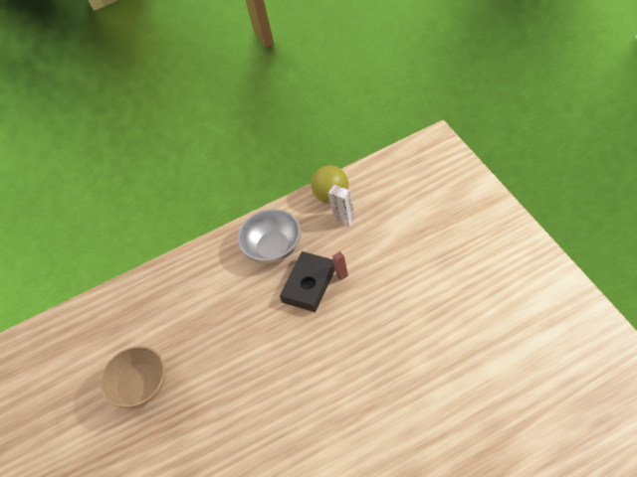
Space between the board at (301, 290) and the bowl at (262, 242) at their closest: 0.010 m
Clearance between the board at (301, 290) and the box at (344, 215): 0.072 m
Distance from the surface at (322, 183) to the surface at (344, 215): 0.057 m
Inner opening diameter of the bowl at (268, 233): 0.085 m
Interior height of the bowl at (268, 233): 0.027 m
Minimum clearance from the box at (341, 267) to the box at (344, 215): 0.079 m
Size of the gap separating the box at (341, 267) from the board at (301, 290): 0.006 m
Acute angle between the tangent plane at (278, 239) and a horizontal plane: 0°
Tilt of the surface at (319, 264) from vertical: 90°
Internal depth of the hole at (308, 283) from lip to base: 0.011 m
